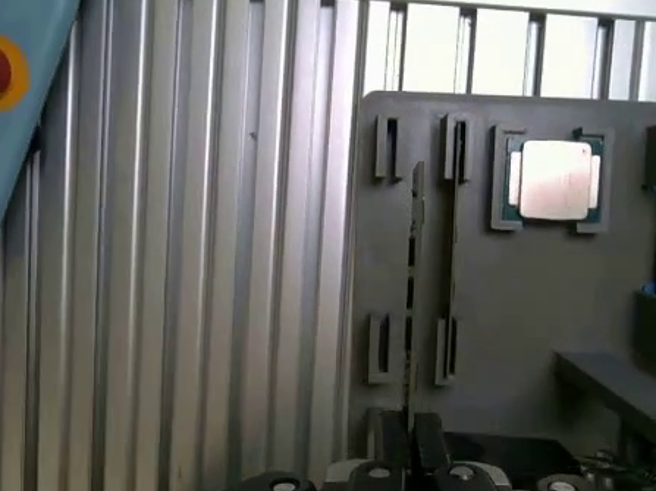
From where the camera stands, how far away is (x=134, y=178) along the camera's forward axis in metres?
0.34

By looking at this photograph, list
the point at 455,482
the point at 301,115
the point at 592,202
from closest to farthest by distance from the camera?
the point at 455,482, the point at 592,202, the point at 301,115

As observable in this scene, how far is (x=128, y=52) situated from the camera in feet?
1.10

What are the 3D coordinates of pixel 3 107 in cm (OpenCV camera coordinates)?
(-16.0, -6.8, 29.5)

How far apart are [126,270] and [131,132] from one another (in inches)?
3.11

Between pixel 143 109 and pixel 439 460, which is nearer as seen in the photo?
pixel 439 460

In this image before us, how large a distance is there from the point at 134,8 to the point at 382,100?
0.15 meters

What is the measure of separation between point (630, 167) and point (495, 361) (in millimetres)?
134

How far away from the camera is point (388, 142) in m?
0.32

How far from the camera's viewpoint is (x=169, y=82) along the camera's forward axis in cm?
33.4

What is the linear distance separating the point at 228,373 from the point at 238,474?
0.201 ft

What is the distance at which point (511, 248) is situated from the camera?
0.32m

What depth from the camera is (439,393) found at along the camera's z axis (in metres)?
0.33

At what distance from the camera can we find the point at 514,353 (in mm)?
324

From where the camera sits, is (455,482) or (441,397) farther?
(441,397)

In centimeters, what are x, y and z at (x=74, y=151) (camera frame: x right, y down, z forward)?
(-14.5, -5.4, 33.9)

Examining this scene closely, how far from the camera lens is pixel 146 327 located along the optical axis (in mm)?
339

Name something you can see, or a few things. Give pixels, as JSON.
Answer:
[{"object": "ram", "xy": [414, 257]}]
